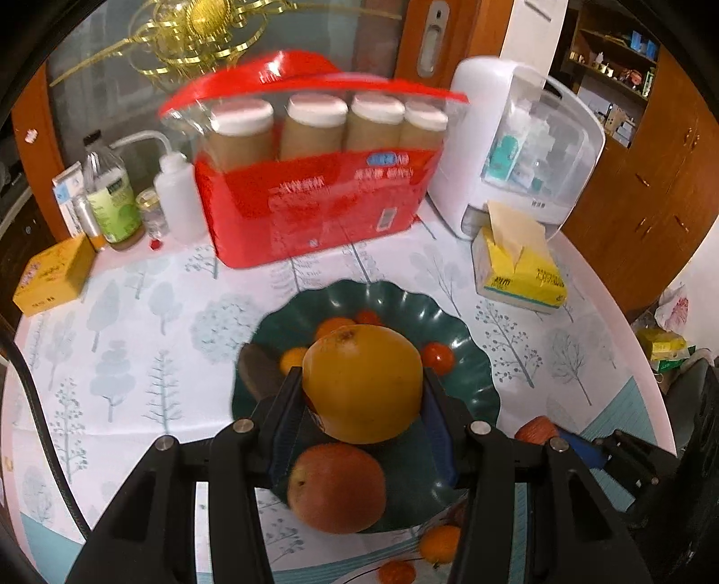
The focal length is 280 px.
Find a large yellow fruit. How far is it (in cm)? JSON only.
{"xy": [361, 386], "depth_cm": 9.3}
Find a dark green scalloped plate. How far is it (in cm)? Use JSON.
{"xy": [454, 327], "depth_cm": 28.1}
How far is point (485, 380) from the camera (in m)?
0.25
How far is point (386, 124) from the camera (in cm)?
23.3
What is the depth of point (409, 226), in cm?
39.7
